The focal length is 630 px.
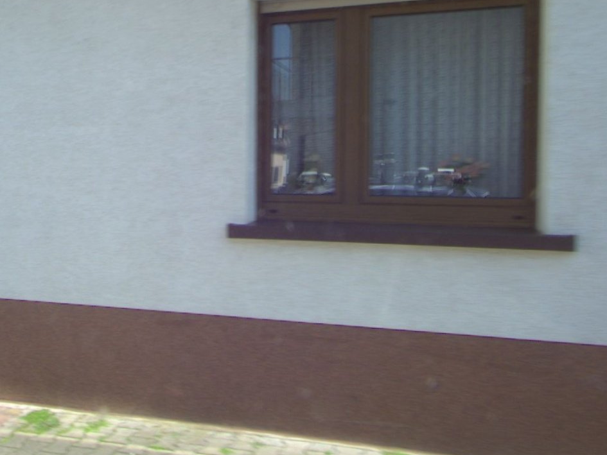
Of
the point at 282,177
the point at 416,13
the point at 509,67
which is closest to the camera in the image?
the point at 416,13

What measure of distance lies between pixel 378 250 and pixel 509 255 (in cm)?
65

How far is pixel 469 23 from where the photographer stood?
12.9ft

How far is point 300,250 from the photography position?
3.67m

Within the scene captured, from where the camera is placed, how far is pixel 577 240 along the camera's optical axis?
11.1 ft

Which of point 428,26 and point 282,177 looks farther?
point 282,177

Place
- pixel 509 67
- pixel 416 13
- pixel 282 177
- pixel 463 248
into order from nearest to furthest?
pixel 463 248, pixel 416 13, pixel 509 67, pixel 282 177

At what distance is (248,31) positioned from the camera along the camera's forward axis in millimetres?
3638

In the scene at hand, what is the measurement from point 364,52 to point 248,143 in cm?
85

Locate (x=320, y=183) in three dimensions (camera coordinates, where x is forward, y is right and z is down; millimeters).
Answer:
(3995, 98, -266)

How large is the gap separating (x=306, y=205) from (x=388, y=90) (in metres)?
0.87

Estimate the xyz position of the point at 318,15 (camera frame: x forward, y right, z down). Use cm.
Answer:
(379, 9, -123)

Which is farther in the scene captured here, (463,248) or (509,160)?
(509,160)

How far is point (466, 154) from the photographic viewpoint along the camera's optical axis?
4.02 meters

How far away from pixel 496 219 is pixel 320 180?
3.34 feet

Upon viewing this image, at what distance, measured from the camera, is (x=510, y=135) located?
3.96 metres

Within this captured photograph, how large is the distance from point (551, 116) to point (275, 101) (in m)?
1.51

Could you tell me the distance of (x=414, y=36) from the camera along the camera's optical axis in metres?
3.96

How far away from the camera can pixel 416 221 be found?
3.76m

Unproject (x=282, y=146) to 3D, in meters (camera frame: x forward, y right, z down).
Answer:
(4.20, -0.14, -0.52)

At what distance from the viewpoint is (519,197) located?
3.99m

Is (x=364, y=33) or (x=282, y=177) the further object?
(x=282, y=177)

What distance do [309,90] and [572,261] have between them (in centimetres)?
178
